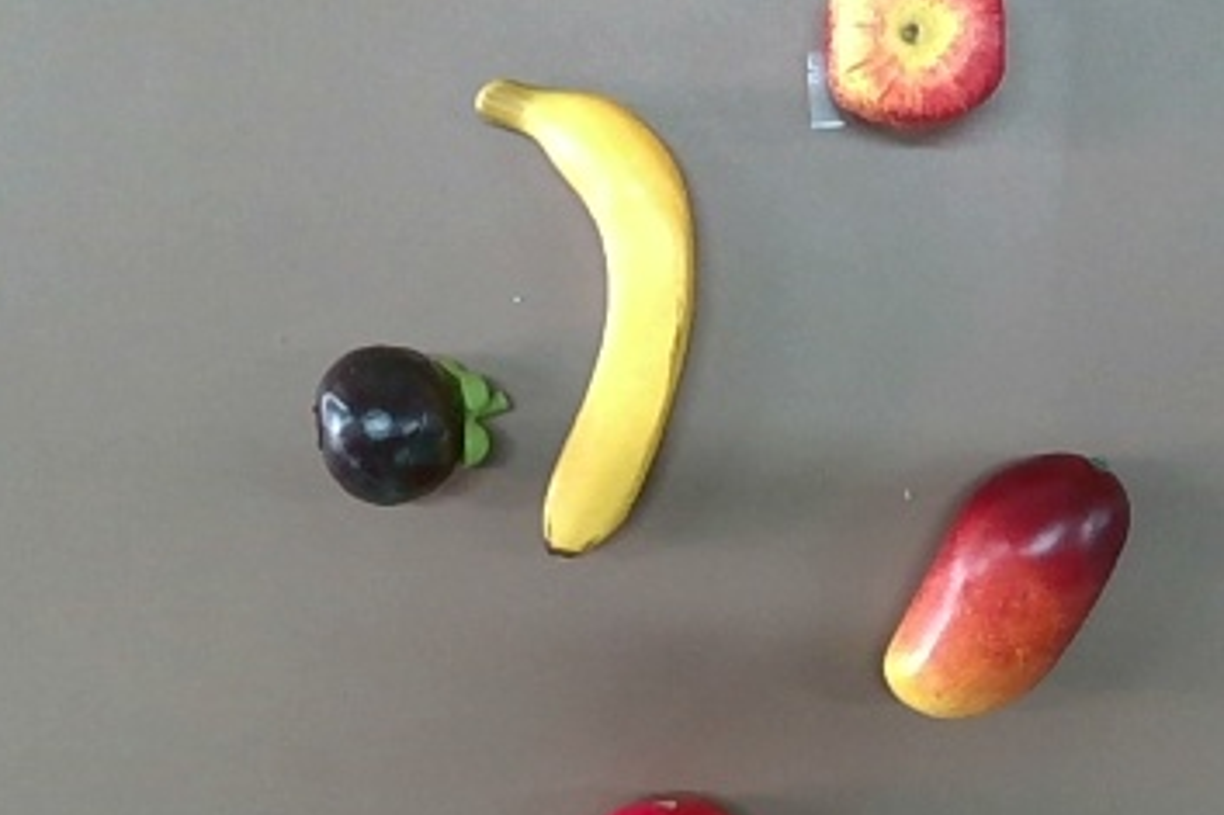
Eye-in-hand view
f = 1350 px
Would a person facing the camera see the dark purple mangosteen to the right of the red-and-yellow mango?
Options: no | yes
yes
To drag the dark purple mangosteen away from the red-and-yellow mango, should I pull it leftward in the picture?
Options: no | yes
yes
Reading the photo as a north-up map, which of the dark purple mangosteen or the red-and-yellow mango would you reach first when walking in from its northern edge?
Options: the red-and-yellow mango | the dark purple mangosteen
the dark purple mangosteen
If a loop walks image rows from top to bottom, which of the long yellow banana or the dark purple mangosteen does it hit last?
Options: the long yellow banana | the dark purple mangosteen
the dark purple mangosteen
